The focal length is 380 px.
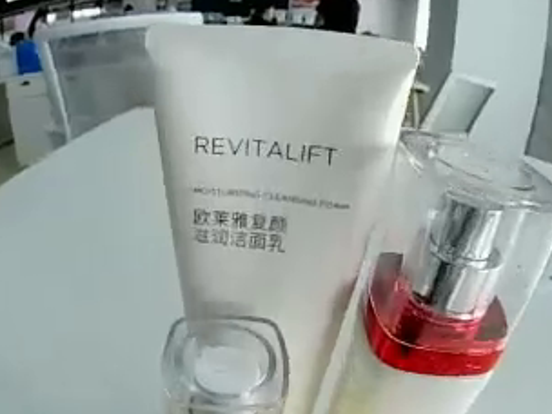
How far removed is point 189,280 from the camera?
0.315ft

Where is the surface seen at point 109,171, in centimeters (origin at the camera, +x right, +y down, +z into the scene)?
(-22.9, -5.5, 50.1)

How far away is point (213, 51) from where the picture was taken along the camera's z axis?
7.6 centimetres

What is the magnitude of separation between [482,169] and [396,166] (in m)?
0.021

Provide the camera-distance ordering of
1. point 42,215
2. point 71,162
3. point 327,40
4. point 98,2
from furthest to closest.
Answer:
point 98,2, point 71,162, point 42,215, point 327,40

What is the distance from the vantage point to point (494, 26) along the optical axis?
199.6cm

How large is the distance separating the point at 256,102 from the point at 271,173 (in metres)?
0.016

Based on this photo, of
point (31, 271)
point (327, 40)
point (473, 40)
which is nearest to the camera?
point (327, 40)

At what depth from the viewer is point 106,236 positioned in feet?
1.129

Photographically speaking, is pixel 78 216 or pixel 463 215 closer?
pixel 463 215

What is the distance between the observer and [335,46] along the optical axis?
0.074 metres

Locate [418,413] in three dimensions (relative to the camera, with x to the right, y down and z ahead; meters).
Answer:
(0.040, 0.053, 0.087)

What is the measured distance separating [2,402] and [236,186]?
211mm

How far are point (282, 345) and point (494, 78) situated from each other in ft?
8.792

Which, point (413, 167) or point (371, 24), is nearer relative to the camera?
point (413, 167)

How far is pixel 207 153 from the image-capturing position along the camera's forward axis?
0.273 feet

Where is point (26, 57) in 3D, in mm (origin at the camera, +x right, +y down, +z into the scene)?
(-1680, -1136, 2140)

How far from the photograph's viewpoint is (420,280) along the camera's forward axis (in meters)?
0.086

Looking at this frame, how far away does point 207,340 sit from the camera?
88 mm

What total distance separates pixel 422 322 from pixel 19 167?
3058mm

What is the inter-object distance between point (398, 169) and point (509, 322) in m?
0.047

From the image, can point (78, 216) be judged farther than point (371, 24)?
No

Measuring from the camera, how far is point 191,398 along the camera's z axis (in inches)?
2.97
